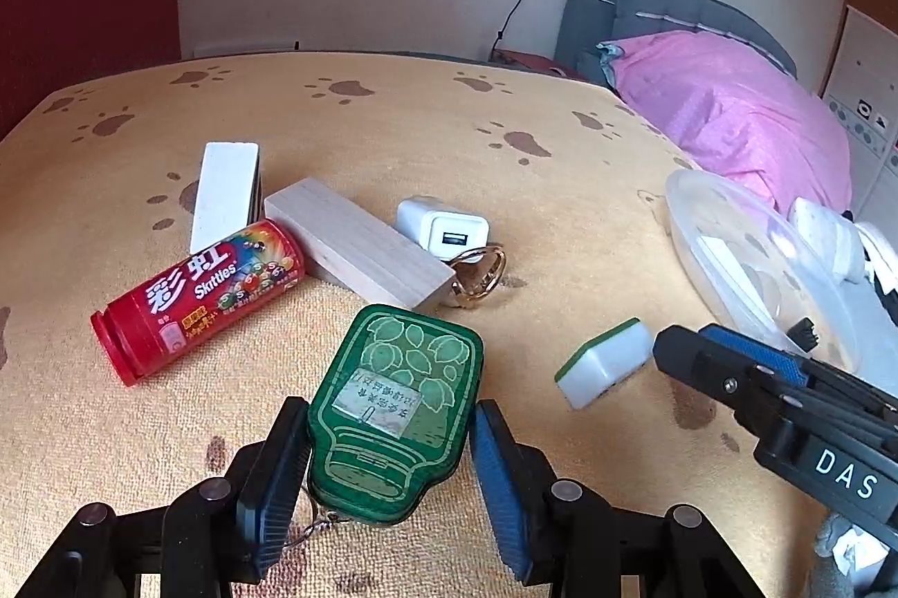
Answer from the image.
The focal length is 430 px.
Tap the white USB charger @ 442,230 on its side nearest the white block @ 225,195. Does it scoot left or right as the camera sees it?
[1] right
[2] left
1
To slide the wooden block @ 360,251 away from the white block @ 225,195, which way do I push it, left or right, from the camera's view?
[1] left
[2] right
2
